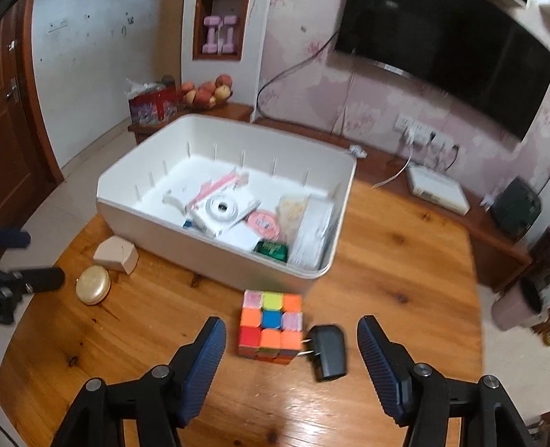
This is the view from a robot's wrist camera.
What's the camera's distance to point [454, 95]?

about 0.826m

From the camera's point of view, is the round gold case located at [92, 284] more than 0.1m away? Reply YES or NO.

YES

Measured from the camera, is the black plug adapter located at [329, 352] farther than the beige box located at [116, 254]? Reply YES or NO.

NO

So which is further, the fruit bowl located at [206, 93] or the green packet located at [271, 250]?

the fruit bowl

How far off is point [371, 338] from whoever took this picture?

about 0.087m

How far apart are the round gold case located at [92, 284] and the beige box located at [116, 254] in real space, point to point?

about 0.050m

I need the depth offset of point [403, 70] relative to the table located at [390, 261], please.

about 0.528m

